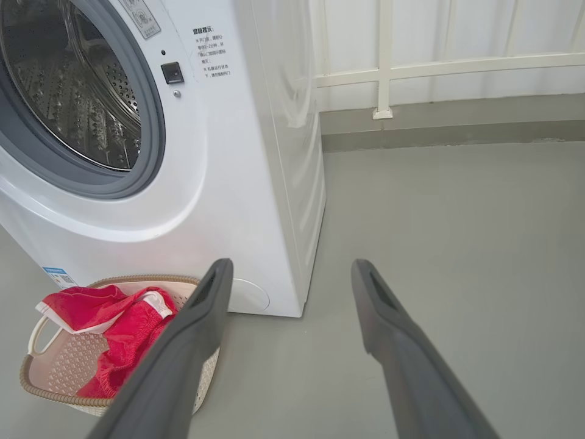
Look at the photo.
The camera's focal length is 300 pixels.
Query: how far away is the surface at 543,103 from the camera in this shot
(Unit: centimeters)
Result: 101.0 cm
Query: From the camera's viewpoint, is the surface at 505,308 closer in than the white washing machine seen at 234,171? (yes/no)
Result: no
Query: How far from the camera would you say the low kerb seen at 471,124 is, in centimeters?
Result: 96.0 cm
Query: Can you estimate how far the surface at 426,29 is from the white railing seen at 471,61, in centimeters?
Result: 17.8 cm
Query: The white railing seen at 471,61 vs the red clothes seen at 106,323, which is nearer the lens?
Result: the red clothes
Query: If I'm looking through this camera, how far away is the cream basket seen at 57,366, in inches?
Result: 18.3 in
